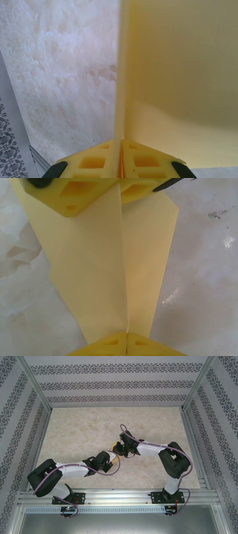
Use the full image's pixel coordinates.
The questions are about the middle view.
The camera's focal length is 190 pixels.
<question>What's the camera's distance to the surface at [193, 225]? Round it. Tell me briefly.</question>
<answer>Roughly 13 cm from the viewpoint.</answer>
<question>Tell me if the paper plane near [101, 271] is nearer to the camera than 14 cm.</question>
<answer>Yes.</answer>
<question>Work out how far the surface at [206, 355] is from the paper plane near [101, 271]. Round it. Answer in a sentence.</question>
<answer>It comes to 8 cm.</answer>
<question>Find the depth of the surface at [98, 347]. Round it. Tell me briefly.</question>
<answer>Approximately 7 cm.</answer>
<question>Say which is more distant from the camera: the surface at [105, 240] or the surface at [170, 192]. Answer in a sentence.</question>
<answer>The surface at [170, 192] is further.</answer>
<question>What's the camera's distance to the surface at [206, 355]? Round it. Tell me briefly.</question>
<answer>10 cm.</answer>
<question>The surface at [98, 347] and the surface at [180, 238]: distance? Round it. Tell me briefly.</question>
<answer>9 cm</answer>
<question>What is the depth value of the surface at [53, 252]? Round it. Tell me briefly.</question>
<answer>Around 12 cm.</answer>
